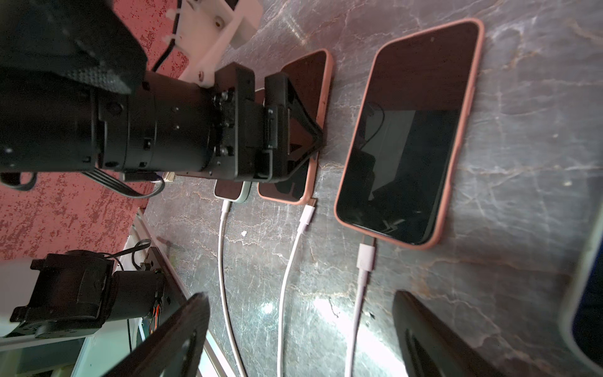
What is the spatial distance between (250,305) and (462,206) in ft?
0.659

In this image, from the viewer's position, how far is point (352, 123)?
0.198 metres

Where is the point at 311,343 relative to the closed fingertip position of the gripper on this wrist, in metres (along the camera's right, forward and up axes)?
(0.010, 0.071, -0.065)

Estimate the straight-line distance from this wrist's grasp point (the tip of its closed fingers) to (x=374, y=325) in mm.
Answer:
79

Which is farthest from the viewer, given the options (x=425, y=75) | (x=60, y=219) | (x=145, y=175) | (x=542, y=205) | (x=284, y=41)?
(x=60, y=219)

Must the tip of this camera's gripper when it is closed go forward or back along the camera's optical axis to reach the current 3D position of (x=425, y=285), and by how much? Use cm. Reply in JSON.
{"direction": "forward", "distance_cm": 3.5}

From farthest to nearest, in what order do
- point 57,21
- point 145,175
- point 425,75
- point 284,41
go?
point 284,41
point 425,75
point 145,175
point 57,21

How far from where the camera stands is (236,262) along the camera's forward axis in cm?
25.0

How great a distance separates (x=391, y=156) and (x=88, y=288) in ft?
1.229

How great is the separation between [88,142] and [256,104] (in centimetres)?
9.0

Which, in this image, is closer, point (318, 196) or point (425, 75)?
point (425, 75)

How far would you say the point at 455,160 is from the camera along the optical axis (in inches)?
5.24

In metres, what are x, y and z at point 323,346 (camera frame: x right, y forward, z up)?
(0.020, 0.159, -0.113)

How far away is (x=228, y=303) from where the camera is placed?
23.9 cm

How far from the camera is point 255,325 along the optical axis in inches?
8.13

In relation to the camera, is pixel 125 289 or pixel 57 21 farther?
pixel 125 289

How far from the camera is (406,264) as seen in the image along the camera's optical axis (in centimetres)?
13.9

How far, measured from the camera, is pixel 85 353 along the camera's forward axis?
443mm

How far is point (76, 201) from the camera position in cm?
49.1

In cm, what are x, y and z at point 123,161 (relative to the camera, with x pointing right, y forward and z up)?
(-9.8, 11.9, 1.2)

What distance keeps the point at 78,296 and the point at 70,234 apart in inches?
14.32

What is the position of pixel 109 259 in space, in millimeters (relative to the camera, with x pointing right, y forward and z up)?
(-271, 305, -100)

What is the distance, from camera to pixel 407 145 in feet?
0.501

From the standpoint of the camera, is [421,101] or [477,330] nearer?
[477,330]

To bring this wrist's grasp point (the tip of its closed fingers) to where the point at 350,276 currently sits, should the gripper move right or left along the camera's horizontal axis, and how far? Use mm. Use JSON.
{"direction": "right", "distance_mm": 40}

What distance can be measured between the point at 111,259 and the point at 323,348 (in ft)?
1.129

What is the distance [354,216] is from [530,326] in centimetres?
10.0
